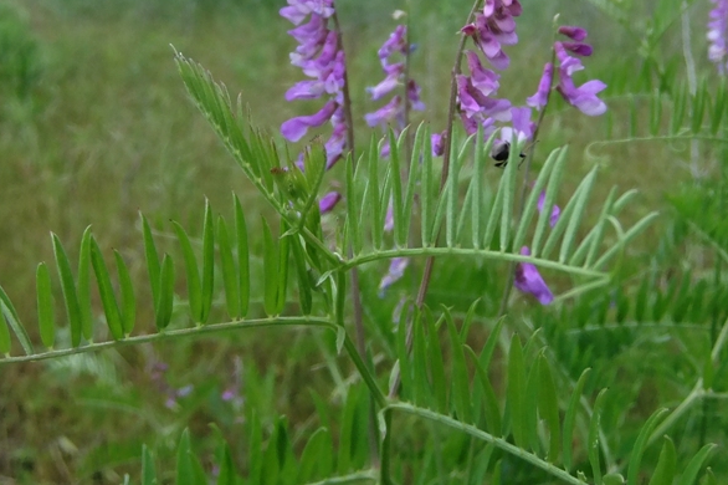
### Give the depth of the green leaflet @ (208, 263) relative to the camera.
15.6 cm

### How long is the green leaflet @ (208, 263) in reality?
2.1 cm

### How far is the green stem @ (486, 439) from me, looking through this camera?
16.1 cm

